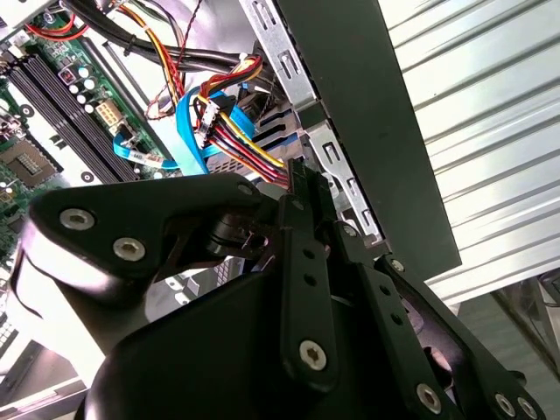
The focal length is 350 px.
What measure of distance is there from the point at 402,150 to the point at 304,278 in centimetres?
11.2

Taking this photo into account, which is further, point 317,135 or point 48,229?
point 317,135

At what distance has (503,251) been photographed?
439 millimetres

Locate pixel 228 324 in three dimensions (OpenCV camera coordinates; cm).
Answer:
(-1.0, 2.4, 7.1)

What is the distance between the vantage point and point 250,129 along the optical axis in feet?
0.751

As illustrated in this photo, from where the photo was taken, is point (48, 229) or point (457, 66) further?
point (457, 66)

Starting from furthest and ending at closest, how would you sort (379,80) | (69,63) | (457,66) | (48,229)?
(457,66) > (69,63) > (379,80) > (48,229)

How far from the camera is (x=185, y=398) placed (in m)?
0.055

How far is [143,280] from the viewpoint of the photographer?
6.9cm

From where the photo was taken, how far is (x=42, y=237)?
0.213 ft

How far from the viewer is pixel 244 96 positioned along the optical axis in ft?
1.009

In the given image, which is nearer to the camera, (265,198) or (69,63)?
(265,198)

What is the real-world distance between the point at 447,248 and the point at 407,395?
0.520ft

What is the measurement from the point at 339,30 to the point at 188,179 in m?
0.090

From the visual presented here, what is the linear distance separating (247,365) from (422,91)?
1.095ft

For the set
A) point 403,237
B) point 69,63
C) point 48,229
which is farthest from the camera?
point 69,63

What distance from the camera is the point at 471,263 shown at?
44.7 cm

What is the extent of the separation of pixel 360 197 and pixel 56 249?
0.495 ft

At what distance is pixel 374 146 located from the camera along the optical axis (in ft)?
0.550

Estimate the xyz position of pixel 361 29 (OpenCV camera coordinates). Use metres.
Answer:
(0.034, -0.073, 0.140)

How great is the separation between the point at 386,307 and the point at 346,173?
4.06 inches

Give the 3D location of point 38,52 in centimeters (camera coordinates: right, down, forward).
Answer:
(-19.7, -12.7, 28.0)

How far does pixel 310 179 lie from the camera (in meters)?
0.158
